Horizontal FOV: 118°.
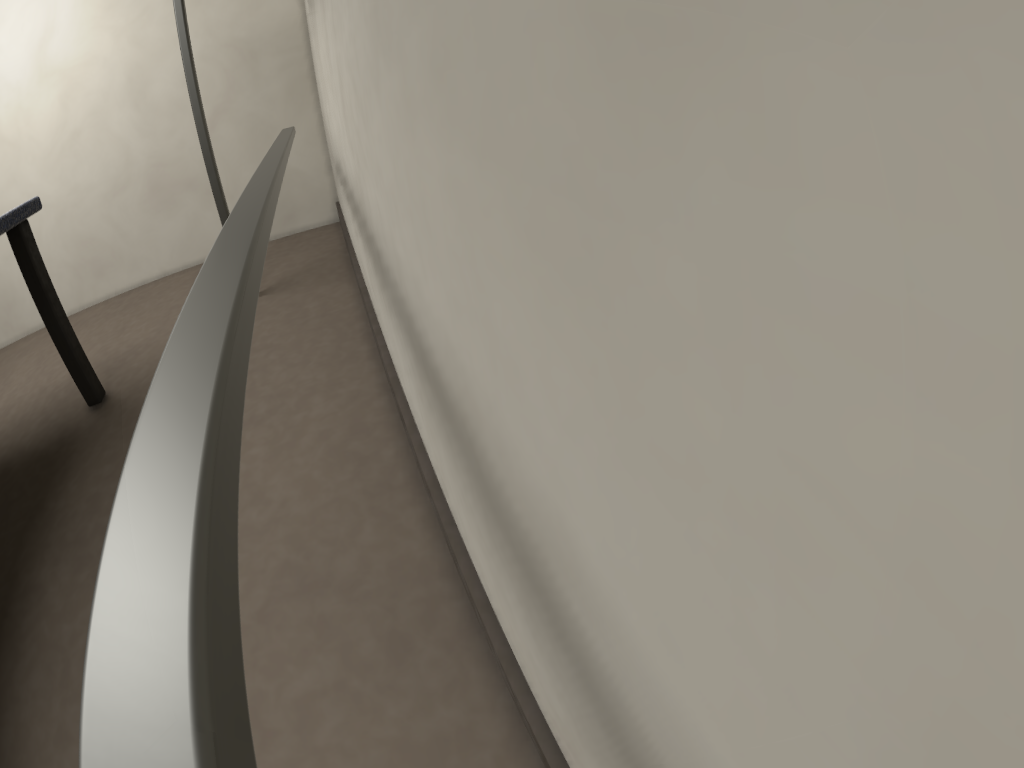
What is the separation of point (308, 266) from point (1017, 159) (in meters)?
2.274

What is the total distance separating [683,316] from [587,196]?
0.123 feet

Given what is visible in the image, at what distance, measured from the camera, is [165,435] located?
0.577ft

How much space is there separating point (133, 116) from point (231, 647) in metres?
2.833

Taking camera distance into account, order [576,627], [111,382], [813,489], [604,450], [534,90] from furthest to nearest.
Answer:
[111,382]
[576,627]
[604,450]
[534,90]
[813,489]

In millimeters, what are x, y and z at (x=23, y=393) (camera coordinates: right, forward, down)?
(-2163, 1444, 42)

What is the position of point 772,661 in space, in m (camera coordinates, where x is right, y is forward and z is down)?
(0.053, 0.081, 0.057)

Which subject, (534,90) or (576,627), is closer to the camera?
(534,90)

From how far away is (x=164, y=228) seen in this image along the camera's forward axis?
2131 mm

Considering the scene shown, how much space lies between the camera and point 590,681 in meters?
0.231

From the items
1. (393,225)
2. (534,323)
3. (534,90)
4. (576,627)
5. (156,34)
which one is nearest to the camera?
(534,90)

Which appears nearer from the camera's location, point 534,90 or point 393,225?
point 534,90

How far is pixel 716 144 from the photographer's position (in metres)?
0.063

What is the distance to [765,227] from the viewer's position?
0.060m

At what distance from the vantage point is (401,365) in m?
0.872

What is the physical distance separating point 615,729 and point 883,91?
275 mm

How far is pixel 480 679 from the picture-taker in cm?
65.5

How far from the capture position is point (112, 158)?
1798 millimetres

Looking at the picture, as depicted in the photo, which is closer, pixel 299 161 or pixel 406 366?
pixel 406 366

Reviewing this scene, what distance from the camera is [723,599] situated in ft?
0.312

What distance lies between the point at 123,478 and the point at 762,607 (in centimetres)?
21.9

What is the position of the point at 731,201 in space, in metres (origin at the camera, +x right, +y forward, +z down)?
(0.032, 0.065, -0.027)

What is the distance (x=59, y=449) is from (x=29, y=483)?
0.163 metres
